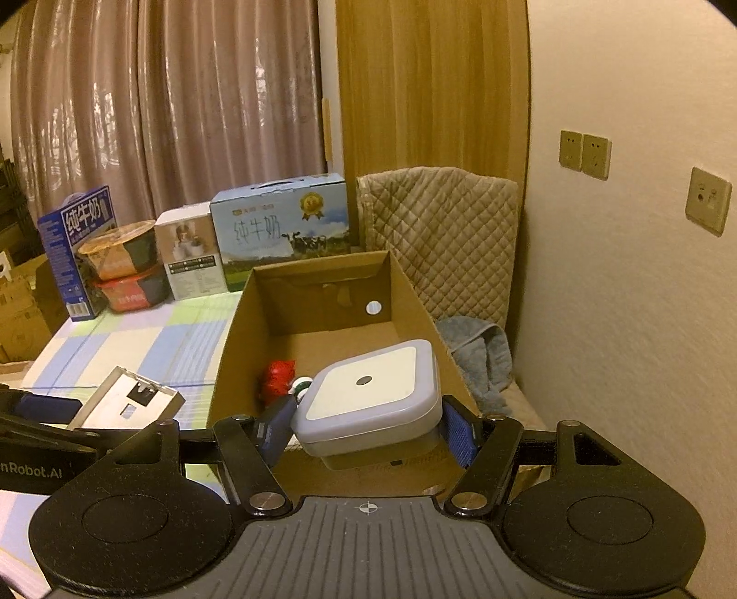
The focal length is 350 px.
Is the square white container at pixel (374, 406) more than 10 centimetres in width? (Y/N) N
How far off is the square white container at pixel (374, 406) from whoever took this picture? 11.8 centimetres.
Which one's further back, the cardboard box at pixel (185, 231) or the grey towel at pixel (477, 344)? The grey towel is the more distant one.
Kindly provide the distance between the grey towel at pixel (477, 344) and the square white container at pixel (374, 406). It's about 78.5 centimetres.
